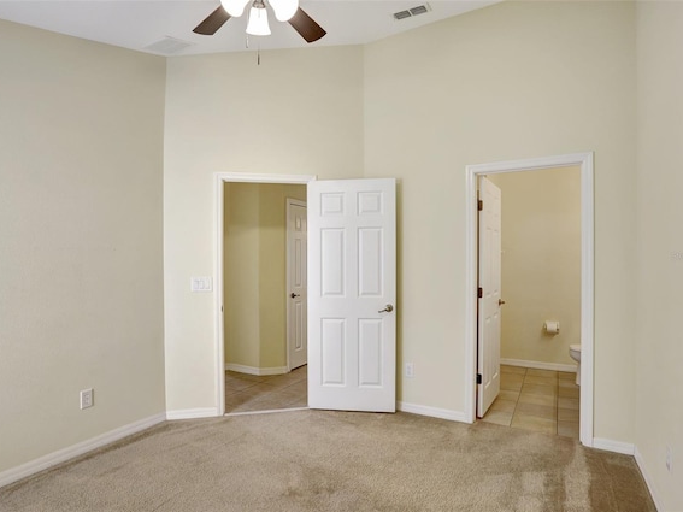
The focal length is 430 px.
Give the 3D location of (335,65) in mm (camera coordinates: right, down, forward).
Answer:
(-58, -1723, 3898)

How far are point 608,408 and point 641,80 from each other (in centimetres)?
222

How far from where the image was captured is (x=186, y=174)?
12.0 ft

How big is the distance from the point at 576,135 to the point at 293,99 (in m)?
2.29

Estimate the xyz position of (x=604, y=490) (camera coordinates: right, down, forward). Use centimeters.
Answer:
(153, 137, 255)

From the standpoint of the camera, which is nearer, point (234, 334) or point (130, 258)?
point (130, 258)

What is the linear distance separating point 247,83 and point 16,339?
263 centimetres

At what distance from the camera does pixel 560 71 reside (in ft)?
10.4

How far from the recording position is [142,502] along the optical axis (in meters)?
2.39

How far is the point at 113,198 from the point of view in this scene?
130 inches

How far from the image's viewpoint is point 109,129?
10.7 ft

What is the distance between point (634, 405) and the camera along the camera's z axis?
2993mm

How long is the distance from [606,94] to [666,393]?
6.50ft

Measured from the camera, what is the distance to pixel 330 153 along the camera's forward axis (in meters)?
3.92

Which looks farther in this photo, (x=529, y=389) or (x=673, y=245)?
(x=529, y=389)

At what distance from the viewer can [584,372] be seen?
3126 millimetres

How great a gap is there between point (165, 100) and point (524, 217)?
4.33m

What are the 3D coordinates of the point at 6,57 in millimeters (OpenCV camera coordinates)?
(-2145, -1273, 2694)

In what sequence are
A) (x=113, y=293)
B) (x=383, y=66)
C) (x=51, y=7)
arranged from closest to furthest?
(x=51, y=7) < (x=113, y=293) < (x=383, y=66)

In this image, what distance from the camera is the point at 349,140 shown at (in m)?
3.96

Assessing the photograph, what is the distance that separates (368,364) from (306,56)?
2.80 meters

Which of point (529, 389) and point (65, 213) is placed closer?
point (65, 213)

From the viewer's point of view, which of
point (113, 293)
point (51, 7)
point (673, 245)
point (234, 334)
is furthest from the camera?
point (234, 334)
